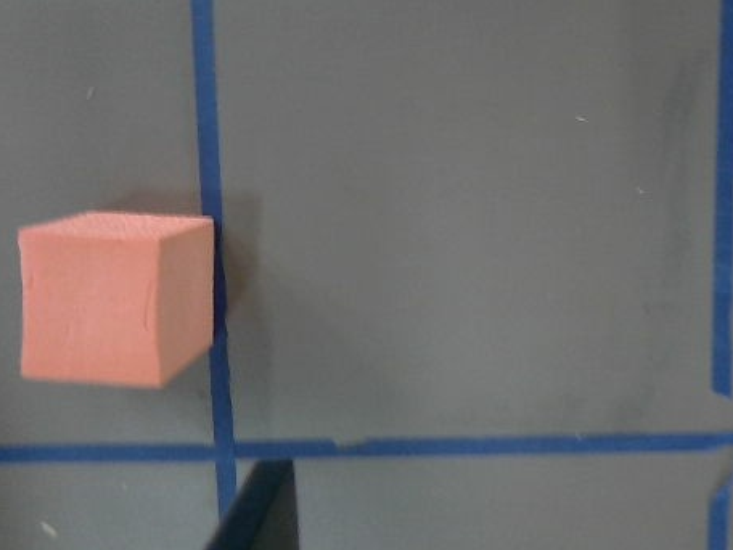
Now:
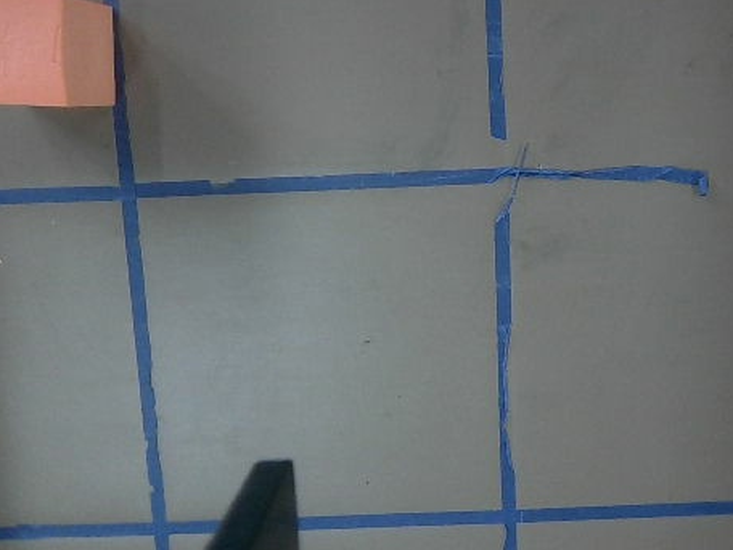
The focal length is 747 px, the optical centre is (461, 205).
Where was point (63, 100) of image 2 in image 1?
[155, 378]
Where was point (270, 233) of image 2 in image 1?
[411, 509]
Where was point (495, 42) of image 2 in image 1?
[724, 272]
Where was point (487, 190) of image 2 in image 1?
[702, 461]
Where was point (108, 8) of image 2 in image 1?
[208, 223]
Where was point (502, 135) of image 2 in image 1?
[726, 391]
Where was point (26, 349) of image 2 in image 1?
out of view
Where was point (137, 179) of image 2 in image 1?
[237, 434]
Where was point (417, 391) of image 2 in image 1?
out of view
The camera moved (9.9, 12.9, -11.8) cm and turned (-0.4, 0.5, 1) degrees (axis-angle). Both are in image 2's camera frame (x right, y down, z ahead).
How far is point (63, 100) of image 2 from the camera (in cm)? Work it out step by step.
Same point in image 1: (155, 378)
Lens distortion: small
Without the rotation = (155, 378) rotated by (0.4, -0.5, -1) degrees = (151, 379)
Disparity in y = 379 - 100 = 279 px
Pixels from centre = 379 - 205 = 174 px
Depth = (focal length × move down - pixels from centre × move ahead) / disparity = (747 × 12.9 - 174 × (-11.8)) / 279 = (9636.3 - (-2053.2)) / 279 = 11689.5 / 279 = 41.9 cm
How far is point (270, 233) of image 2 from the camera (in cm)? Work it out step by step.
Same point in image 1: (411, 509)
Lens distortion: small
Without the rotation = (411, 509) rotated by (0.4, -0.5, -1) degrees = (410, 504)
Disparity in y = 504 - 233 = 271 px
Pixels from centre = 504 - 205 = 299 px
Depth = (focal length × move down - pixels from centre × move ahead) / disparity = (747 × 12.9 - 299 × (-11.8)) / 271 = (9636.3 - (-3528.2)) / 271 = 13164.5 / 271 = 48.6 cm
